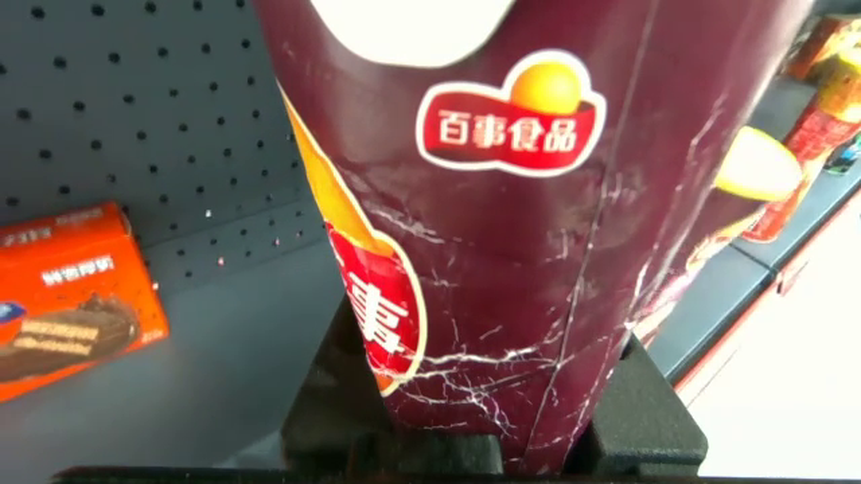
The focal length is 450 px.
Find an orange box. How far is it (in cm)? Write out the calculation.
Location: (82, 313)
Endpoints: (29, 222), (86, 367)
Span in pixels = sqrt((86 - 29)^2 + (367 - 222)^2) = 156 px
True span ≈ 10.0 cm
Depth = focal length * true span / span in pixels = 450 * 10.0 / 156 = 28.8 cm
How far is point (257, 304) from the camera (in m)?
0.359
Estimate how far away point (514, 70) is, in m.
0.034
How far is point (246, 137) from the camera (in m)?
0.317
